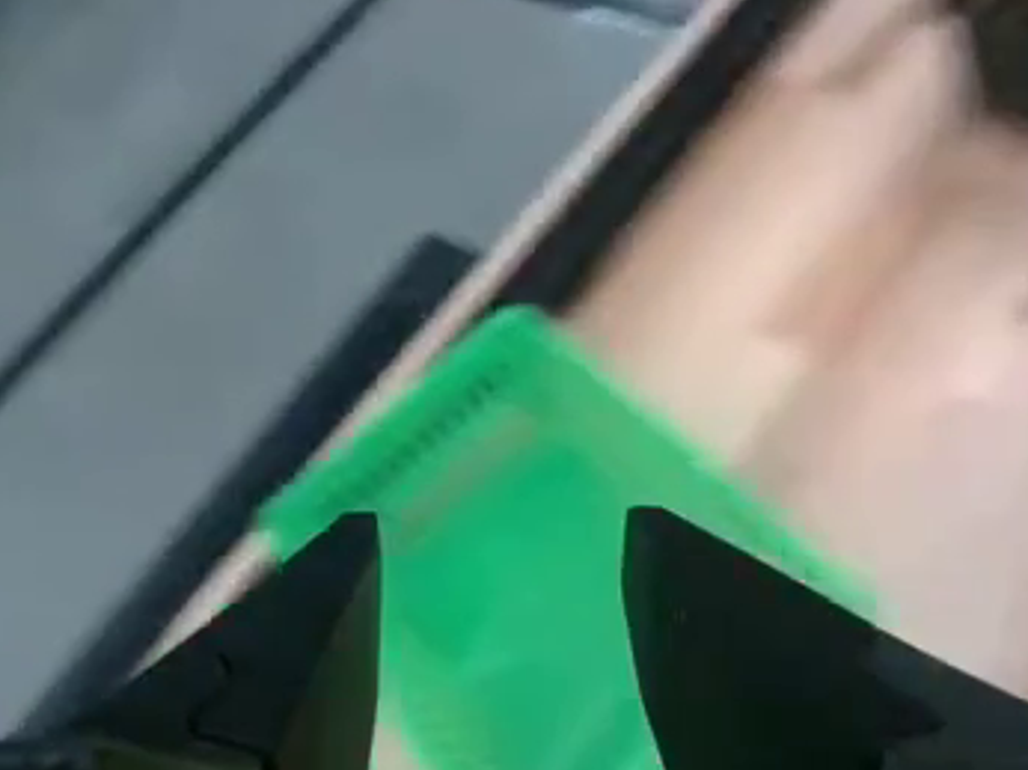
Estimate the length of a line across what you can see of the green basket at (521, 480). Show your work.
Real size ≈ 13.0 cm
Edge pixels: (407, 742), (676, 431)
Size in the image = √((676 − 407)² + (742 − 431)²) = 411 px
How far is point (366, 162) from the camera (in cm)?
176.4
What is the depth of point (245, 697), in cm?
6.4
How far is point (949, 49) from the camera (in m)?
0.388
